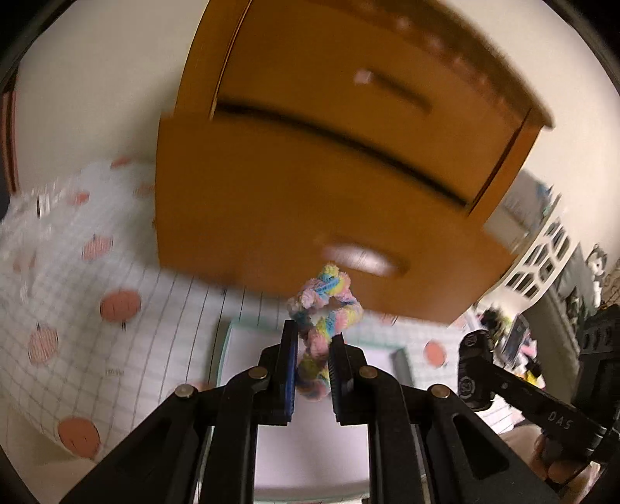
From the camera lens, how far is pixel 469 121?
0.21 m

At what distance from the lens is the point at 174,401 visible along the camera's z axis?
0.199ft

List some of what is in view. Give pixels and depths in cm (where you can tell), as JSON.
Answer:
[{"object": "white shelf", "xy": [543, 255]}, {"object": "fuzzy pastel pipe-cleaner twist", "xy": [324, 310], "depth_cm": 12.1}, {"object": "shallow tray", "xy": [401, 362], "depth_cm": 37.0}]

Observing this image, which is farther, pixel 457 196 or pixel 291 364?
pixel 457 196

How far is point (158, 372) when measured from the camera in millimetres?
240

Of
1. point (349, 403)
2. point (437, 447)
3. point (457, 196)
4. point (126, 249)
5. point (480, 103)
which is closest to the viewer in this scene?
point (437, 447)

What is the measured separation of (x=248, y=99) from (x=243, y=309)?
294 millimetres

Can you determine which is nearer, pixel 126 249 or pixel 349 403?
pixel 349 403

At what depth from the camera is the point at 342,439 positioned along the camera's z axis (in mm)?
258

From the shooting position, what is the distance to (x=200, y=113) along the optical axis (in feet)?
0.68

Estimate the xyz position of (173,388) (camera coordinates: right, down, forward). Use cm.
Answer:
(-17.0, 15.2, 23.5)

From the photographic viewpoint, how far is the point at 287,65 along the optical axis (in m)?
0.18

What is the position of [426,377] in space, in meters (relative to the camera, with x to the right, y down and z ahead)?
(0.224, 0.211, 0.382)

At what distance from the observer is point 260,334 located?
0.34 metres

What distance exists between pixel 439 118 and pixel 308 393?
0.31m

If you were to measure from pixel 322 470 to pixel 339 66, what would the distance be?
18.46 inches

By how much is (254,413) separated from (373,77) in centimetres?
29.6

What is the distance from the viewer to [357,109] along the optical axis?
218mm
